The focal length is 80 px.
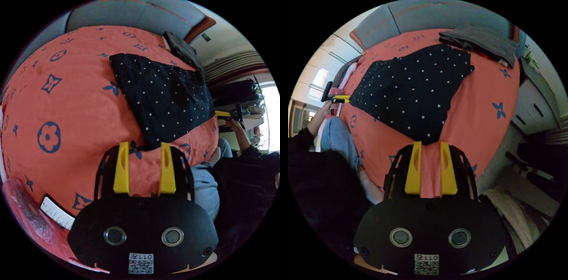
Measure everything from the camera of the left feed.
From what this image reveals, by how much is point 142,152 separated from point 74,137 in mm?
149

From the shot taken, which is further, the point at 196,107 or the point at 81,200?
the point at 196,107

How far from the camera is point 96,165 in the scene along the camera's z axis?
0.459ft

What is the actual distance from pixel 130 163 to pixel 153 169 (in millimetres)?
62

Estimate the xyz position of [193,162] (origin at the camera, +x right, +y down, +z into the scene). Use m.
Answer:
(0.211, 0.082, 0.288)

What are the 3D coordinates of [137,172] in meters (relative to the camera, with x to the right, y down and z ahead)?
(-0.009, 0.067, 0.179)

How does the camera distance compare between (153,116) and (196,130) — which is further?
(196,130)

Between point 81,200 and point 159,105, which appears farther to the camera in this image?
point 159,105

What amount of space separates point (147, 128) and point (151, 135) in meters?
0.019

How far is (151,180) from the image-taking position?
0.194 metres

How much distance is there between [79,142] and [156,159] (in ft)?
0.588

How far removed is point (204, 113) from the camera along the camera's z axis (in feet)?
0.813

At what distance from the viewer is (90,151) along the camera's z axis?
0.452ft

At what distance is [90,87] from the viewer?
0.141m

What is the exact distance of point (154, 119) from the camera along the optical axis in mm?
180

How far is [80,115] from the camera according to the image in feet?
0.431

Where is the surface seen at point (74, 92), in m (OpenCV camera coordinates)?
(-0.148, -0.111, 0.125)

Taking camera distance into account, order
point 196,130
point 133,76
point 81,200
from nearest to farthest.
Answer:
point 81,200 → point 133,76 → point 196,130

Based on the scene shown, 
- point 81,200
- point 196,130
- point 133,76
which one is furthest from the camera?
point 196,130

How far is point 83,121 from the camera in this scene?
0.133 metres

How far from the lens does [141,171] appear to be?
0.183 metres

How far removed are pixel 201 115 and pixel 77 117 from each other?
14.23 inches

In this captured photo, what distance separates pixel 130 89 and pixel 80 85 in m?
0.122
